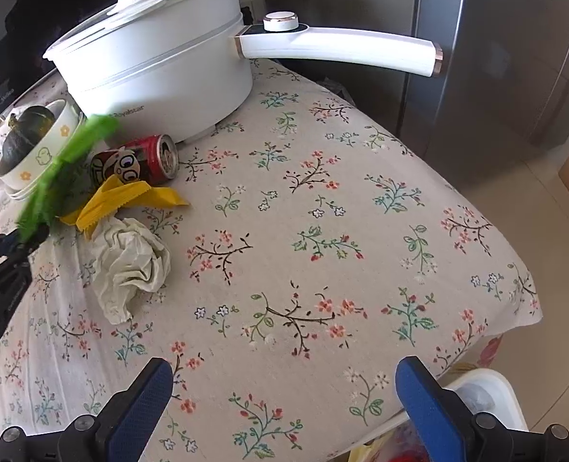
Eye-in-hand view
Could you estimate how far the point at <210, 240> is from the camera? 0.245 meters
depth of the point at <281, 312> 0.204 meters
Camera distance of the point at <505, 341>? 0.430 meters
Judging by depth only, is the point at <472, 166> nearer to the viewer than the point at <432, 206>? Return a boolean. false
If I drew a straight line from the point at <472, 166> to the point at <336, 222>, how long would it be? 0.445 meters
Estimate the camera's range to the point at <311, 227>. 0.241 meters
How far back from the lens is the point at <336, 222>? 0.240 meters
How far is it from the point at <210, 240> over to the point at <281, 312>? 0.088 meters
